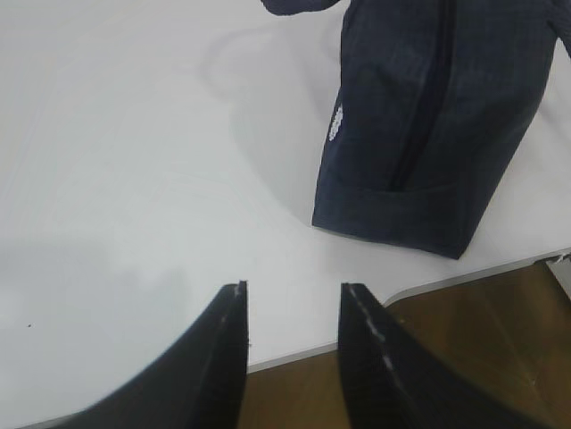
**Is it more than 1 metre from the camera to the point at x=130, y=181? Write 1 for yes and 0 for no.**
0

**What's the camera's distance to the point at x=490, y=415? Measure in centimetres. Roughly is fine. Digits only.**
6

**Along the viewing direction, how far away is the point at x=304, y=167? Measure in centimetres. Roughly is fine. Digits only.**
43

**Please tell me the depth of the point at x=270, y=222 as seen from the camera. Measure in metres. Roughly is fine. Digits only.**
0.39

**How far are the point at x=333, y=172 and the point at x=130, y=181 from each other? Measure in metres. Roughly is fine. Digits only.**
0.22

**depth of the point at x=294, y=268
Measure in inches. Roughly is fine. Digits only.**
14

